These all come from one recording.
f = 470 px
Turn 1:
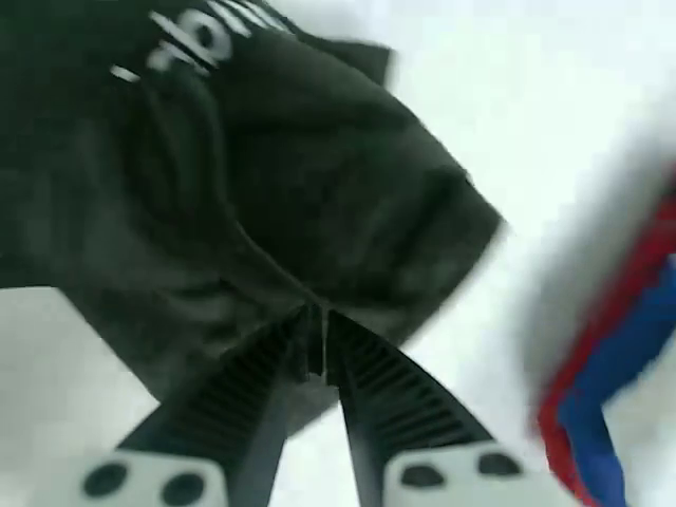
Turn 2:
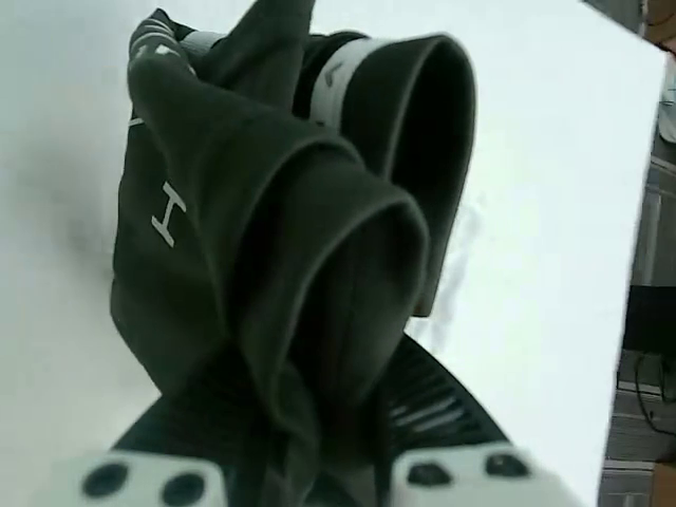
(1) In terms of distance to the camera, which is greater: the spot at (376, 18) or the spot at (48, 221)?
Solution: spot at (376, 18)
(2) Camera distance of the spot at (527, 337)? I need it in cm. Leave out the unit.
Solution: 38.4
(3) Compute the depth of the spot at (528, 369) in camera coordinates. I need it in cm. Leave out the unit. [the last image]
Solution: 38.3
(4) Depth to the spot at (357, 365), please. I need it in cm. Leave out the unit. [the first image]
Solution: 10.8
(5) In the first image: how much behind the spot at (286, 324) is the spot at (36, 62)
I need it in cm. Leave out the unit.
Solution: 3.4
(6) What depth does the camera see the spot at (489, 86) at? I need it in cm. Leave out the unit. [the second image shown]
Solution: 37.4
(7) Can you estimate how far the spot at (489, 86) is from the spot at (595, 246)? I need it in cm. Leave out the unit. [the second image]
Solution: 16.6
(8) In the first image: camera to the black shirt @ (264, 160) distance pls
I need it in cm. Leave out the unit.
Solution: 17.1
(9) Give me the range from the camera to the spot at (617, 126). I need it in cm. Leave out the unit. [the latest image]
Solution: 42.3
